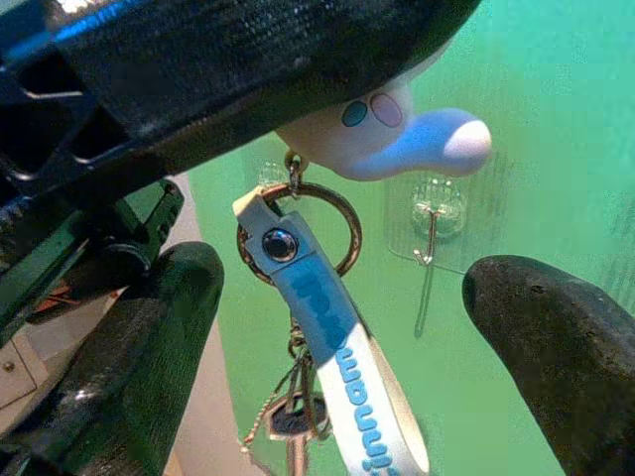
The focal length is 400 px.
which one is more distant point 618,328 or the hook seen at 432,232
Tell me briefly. The hook seen at 432,232 is more distant.
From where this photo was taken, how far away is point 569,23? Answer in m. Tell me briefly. Point 569,23 sits about 0.132 meters away.
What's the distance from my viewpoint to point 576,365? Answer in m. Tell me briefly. Close to 0.065 meters.
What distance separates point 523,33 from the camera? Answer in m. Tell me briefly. That's 0.141 meters.
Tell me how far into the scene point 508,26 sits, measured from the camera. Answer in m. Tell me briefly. Close to 0.143 meters.
